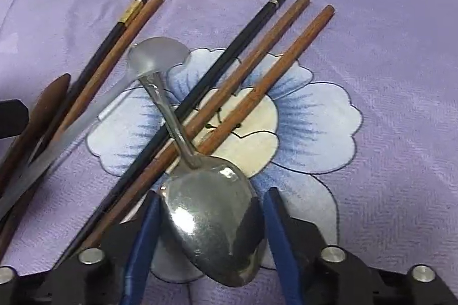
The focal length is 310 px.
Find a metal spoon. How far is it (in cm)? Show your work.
Location: (213, 202)
Endpoints: (160, 189), (238, 169)
Apparent size = sqrt((238 - 160)^2 + (189 - 169)^2) = 81 px
True size: about 3.3 cm
Depth = focal length * true size / apparent size = 310 * 3.3 / 81 = 12.6 cm
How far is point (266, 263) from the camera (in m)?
0.110
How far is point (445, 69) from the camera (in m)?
0.158
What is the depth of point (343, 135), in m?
0.142
